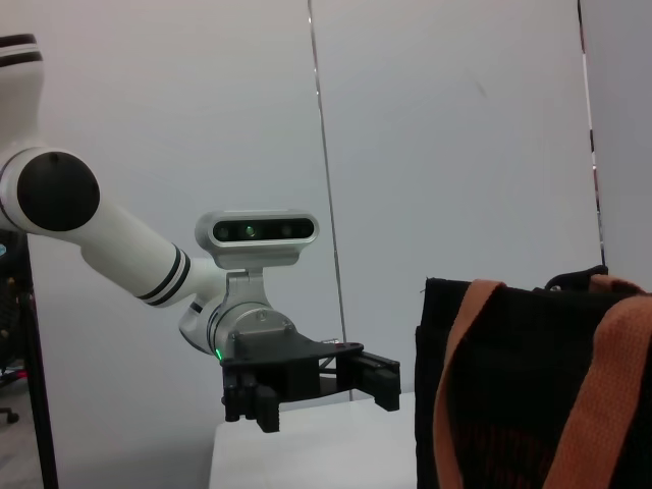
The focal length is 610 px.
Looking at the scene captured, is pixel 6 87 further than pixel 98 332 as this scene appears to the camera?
No

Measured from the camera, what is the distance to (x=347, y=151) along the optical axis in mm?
860

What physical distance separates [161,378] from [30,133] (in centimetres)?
40.5

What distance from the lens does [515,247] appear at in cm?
90.7

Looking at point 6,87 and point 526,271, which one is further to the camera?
point 526,271

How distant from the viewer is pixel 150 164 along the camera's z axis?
0.812 m

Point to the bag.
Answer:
(531, 387)

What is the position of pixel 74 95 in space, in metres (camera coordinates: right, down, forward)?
(-0.329, -0.191, 0.793)

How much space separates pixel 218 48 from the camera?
0.822 metres

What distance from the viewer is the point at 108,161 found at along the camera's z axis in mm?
804

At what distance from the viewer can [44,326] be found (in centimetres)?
79.1

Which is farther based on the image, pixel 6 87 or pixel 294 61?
pixel 294 61

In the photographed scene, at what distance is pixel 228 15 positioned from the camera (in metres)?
0.823

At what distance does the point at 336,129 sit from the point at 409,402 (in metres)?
0.397

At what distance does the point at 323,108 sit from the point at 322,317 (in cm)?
29.0

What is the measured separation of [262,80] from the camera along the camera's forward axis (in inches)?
32.84

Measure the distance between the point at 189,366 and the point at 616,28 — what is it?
0.730 m

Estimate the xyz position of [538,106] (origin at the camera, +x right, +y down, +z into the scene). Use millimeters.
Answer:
(300, -202, 907)
